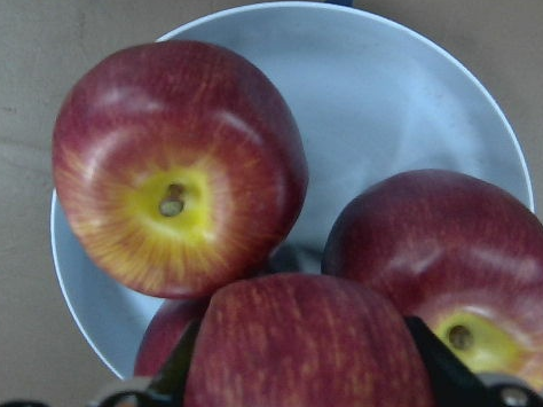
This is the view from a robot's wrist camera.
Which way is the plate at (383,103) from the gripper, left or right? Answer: right
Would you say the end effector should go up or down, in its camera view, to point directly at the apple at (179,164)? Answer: up
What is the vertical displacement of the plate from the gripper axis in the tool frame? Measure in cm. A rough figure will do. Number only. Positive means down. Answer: -7
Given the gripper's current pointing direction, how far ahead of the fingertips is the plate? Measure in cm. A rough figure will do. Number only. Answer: 5
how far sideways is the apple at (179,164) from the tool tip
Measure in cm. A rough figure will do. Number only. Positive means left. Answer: 3
